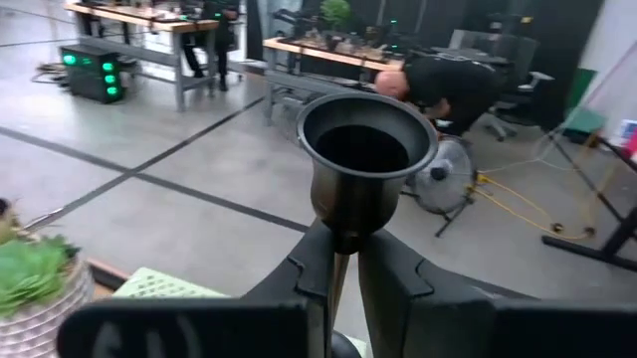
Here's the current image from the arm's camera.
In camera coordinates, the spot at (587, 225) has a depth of 252 centimeters.
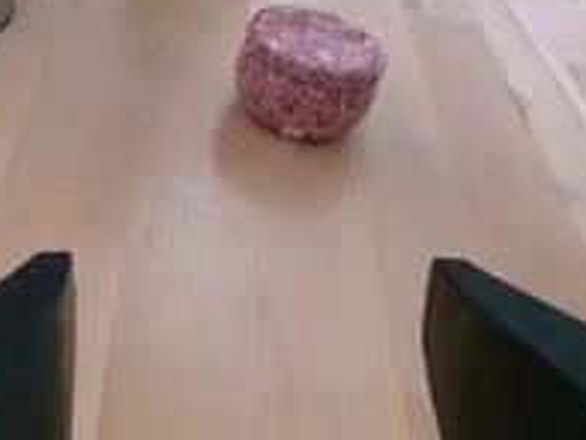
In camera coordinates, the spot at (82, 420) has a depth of 27 centimeters.
